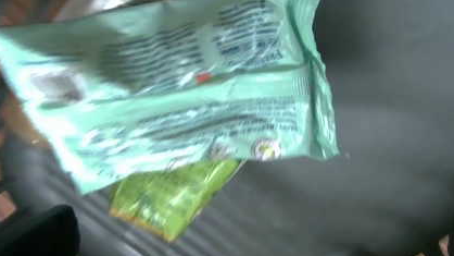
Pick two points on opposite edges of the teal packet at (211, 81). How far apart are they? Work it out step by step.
Actual span ≈ 11.5 cm
Opposite edges: (28, 116), (322, 61)
Apparent span = √((322 − 28)² + (116 − 61)²) = 299 px
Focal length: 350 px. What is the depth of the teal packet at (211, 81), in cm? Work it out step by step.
Depth = focal length × actual span / apparent span = 350 × 11.5 / 299 = 13.5 cm
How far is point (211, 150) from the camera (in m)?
0.142
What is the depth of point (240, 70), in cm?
12.4
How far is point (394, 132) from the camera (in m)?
0.193
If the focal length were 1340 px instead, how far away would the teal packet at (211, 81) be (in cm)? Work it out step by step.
Depth = focal length × actual span / apparent span = 1340 × 11.5 / 299 = 51.5 cm
